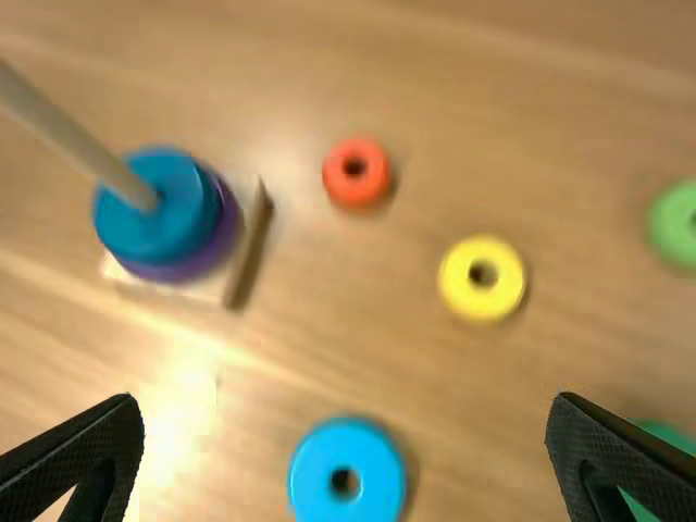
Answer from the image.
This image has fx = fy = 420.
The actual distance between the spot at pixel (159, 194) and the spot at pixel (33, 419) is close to 0.17 meters.
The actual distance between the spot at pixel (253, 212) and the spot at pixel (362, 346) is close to 0.11 meters.
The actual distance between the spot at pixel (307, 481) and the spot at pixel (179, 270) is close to 0.13 meters.
